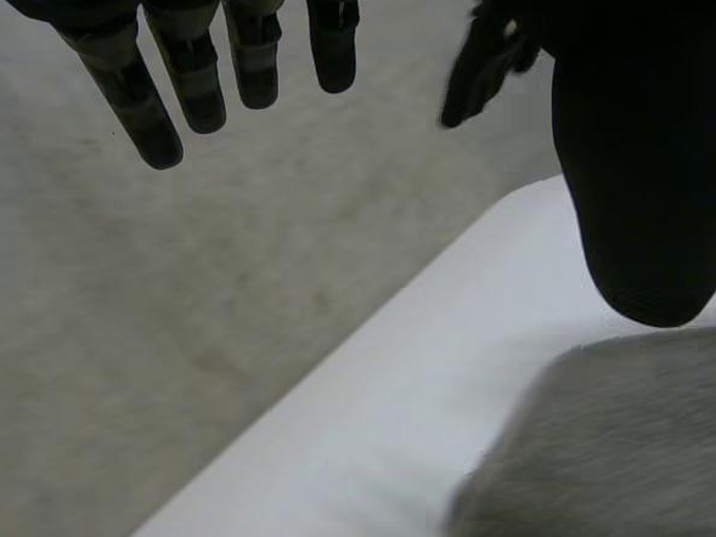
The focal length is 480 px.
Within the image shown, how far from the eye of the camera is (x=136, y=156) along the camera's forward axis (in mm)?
620

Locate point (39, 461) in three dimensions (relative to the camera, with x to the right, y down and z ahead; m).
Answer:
(-0.365, 0.221, 0.533)

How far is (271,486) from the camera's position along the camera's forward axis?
45.8 cm

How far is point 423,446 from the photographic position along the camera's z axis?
36.9 cm

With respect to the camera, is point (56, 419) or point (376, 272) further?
point (376, 272)

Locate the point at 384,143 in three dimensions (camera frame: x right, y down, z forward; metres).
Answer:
(0.045, -0.210, 0.807)

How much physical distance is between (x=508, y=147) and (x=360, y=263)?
1.366 feet

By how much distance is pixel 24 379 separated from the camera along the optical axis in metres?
0.535

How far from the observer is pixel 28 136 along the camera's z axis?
0.563 meters

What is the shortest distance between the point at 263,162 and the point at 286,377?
316 millimetres

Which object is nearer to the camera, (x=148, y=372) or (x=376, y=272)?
(x=148, y=372)

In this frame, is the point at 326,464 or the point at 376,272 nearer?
the point at 326,464

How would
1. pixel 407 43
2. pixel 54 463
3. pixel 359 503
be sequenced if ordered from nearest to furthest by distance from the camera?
pixel 359 503
pixel 54 463
pixel 407 43

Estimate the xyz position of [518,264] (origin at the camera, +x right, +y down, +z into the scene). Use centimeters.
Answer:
(19.2, -0.5, 57.5)

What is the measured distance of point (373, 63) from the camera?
32.04 inches

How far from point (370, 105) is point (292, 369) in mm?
451

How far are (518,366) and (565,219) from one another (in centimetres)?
29.6

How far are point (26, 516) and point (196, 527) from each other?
0.699ft

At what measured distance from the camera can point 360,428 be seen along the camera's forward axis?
0.453 meters

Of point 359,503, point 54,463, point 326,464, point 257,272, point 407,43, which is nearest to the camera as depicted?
point 359,503

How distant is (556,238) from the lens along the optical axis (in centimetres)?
57.4

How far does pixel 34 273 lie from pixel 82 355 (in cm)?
11.1

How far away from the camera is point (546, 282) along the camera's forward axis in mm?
488
